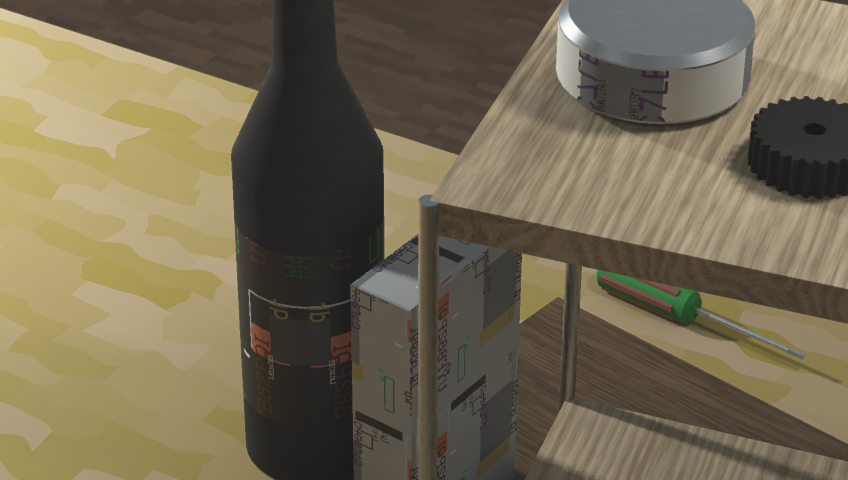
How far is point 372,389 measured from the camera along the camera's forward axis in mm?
1130

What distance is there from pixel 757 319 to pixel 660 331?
59 millimetres

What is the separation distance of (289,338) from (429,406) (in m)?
0.190

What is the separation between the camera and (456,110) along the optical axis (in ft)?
9.021

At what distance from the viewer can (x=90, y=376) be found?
131.2 cm

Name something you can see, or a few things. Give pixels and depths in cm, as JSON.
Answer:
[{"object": "can", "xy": [655, 58], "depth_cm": 97.5}, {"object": "screwdriver", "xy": [672, 303], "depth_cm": 134.5}]

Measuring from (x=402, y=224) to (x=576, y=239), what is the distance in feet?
1.674

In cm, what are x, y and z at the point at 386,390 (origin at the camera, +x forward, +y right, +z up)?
(112.4, -1.8, -7.3)

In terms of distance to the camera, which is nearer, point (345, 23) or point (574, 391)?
point (574, 391)

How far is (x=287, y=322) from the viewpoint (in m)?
1.174

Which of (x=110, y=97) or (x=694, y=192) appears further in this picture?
(x=110, y=97)

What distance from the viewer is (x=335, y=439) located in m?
1.219

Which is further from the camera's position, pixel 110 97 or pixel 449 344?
pixel 110 97

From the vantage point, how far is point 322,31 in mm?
1106

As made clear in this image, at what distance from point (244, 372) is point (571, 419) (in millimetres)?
179

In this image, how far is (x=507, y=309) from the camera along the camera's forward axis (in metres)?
1.164

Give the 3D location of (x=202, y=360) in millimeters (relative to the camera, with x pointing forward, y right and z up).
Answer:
(1324, -126, -69)

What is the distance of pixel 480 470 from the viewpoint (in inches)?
47.37
